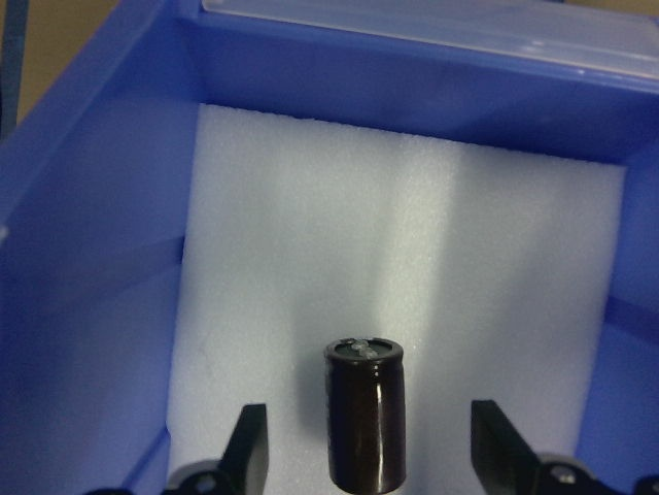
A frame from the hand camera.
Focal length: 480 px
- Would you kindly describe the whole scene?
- A dark cylindrical capacitor stands upright on a white foam sheet at the bottom of a blue plastic bin. Two black gripper fingers reach in from the bottom of the view, one on either side of it. A strip of translucent plastic lies along the bin's far rim.
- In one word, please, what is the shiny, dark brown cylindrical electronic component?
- Capacitor
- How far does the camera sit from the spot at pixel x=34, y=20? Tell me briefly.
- Around 206 mm.
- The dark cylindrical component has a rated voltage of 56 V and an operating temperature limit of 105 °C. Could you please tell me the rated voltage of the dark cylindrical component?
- Its rated voltage is 56 V.
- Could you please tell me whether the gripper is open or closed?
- The gripper is open, with its two fingers spread apart.
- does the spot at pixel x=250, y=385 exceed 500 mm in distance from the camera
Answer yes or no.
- no
